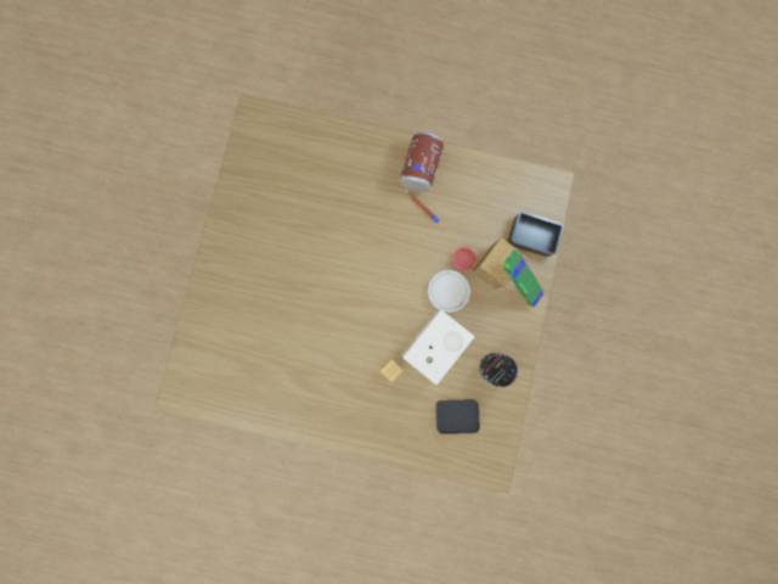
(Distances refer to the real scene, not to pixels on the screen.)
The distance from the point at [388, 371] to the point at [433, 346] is 4.5 in.
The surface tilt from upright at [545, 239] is 89 deg.
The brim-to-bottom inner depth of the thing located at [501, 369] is 2.1 in.
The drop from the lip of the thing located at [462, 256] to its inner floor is 0.5 in.
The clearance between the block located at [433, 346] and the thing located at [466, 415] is 1.8 in.
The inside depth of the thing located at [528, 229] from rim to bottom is 1.3 in.
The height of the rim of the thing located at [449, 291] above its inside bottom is 0.5 in.
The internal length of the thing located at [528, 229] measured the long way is 3.8 in.
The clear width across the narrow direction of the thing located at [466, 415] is 2.6 in.
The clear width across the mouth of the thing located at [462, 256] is 1.9 in.
